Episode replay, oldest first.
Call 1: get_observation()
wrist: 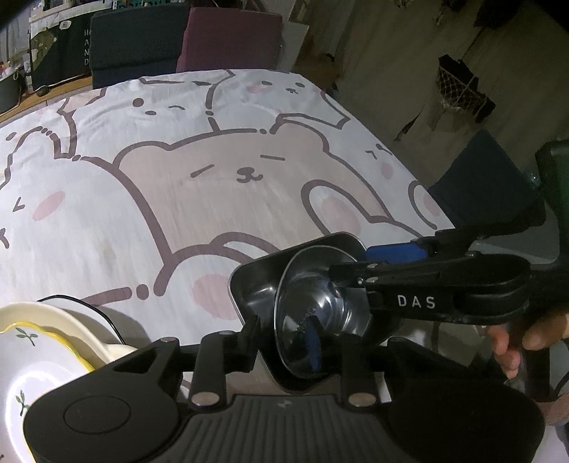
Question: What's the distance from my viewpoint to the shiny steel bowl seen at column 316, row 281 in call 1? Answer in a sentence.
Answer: Looking through the camera, the shiny steel bowl seen at column 316, row 281 in call 1 is about 20.7 cm away.

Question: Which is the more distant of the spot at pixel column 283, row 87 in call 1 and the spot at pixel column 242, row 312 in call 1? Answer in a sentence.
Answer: Between the spot at pixel column 283, row 87 in call 1 and the spot at pixel column 242, row 312 in call 1, the greater distance from the camera belongs to the spot at pixel column 283, row 87 in call 1.

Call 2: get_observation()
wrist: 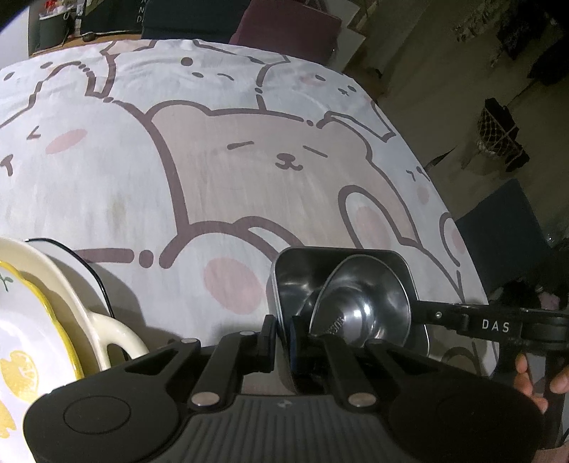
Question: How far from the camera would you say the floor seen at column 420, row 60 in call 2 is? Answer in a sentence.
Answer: From the lens, the floor seen at column 420, row 60 in call 2 is about 188.2 cm away.

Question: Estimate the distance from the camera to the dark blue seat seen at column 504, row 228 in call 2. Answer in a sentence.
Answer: The distance between the camera and the dark blue seat seen at column 504, row 228 in call 2 comes out to 82.1 cm.

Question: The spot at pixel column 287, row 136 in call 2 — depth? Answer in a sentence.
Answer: The range from the camera to the spot at pixel column 287, row 136 in call 2 is 32.0 cm.

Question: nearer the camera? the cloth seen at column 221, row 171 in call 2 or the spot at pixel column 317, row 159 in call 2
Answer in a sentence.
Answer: In the comparison between the cloth seen at column 221, row 171 in call 2 and the spot at pixel column 317, row 159 in call 2, the closer to the camera is the cloth seen at column 221, row 171 in call 2.

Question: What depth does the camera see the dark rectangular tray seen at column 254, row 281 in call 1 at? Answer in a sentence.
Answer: The camera depth at the dark rectangular tray seen at column 254, row 281 in call 1 is 19.8 cm.

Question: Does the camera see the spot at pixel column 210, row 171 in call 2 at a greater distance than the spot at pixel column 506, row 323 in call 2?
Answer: yes

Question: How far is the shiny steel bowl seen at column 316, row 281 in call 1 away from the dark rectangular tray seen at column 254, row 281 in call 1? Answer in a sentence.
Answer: The distance separating the shiny steel bowl seen at column 316, row 281 in call 1 and the dark rectangular tray seen at column 254, row 281 in call 1 is roughly 4.8 cm.

